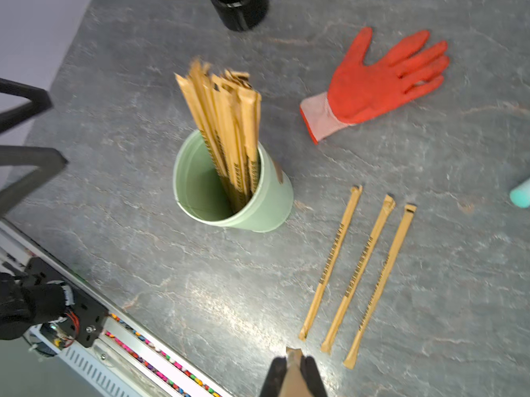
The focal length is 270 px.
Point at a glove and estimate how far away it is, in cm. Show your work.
Pixel: (368, 91)
Endpoints: (300, 104), (421, 48)
Span in pixels = √((421 − 300)² + (104 − 48)²) = 133 px
Real span ≈ 19.9 cm
Depth = focal length × real span ÷ span in pixels = 270 × 19.9 ÷ 133 = 40.4 cm
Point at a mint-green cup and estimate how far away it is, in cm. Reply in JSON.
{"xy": [198, 192], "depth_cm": 33.5}
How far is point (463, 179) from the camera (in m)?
0.382
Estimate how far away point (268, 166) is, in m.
0.291
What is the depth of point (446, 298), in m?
0.373
